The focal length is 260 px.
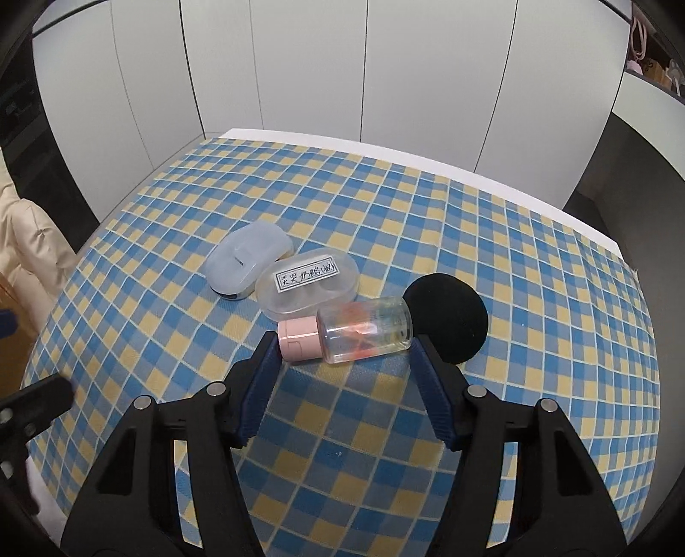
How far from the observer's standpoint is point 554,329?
0.443 ft

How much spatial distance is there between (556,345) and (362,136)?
3.298 ft

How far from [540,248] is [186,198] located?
317mm

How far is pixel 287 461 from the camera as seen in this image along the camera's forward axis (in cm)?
9.6

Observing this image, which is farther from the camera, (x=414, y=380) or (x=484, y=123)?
(x=484, y=123)

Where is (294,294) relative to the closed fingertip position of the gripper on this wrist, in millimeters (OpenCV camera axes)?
(-28, -23, 15)

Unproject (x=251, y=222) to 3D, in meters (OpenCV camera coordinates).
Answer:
(-0.068, -0.036, 0.186)

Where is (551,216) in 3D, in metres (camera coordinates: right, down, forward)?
(0.215, -0.057, 0.208)

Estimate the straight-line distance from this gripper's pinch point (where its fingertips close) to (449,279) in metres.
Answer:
0.066

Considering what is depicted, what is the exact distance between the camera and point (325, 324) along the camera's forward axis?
116mm

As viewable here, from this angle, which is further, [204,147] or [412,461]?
[204,147]

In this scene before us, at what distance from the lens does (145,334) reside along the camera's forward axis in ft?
0.420

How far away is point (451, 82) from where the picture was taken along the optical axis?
0.655m

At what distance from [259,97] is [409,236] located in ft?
3.656

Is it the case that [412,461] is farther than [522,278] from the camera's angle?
No

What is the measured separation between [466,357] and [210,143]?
1.129 ft

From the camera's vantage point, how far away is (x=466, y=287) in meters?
0.137

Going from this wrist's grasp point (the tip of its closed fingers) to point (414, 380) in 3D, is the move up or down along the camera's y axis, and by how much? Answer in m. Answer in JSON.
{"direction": "down", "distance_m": 0.019}

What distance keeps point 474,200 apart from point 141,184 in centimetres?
131.1

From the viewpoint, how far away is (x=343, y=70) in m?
0.745

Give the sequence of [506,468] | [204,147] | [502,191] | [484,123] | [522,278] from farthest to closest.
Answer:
[484,123]
[204,147]
[502,191]
[522,278]
[506,468]

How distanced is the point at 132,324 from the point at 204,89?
1.342 m

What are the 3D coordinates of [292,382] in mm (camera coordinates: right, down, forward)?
(-25, 55, 120)

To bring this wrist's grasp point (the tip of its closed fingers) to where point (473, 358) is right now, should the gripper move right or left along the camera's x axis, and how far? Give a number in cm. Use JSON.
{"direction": "right", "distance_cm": 7.0}

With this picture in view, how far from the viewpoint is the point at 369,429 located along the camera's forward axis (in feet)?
0.352

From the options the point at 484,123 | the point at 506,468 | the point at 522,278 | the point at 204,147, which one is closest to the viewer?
the point at 506,468

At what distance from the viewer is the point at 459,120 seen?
751 millimetres
